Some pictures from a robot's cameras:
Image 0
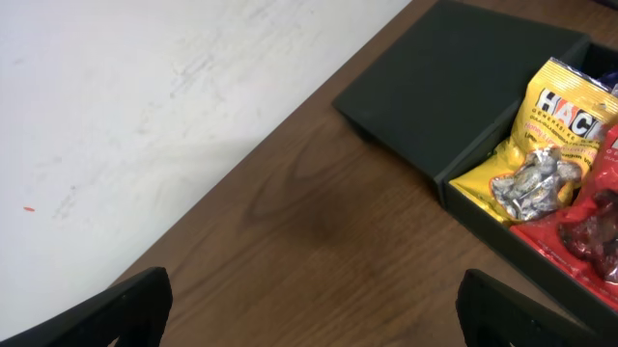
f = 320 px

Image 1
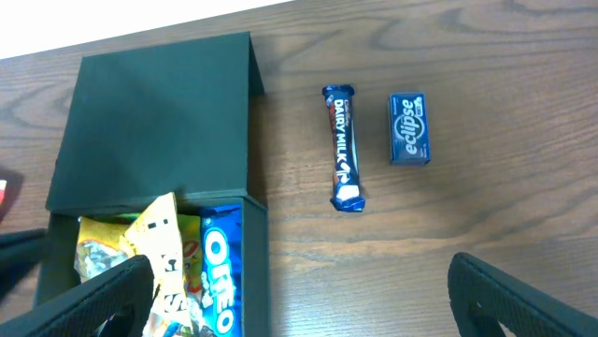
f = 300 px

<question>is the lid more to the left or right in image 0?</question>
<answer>right</answer>
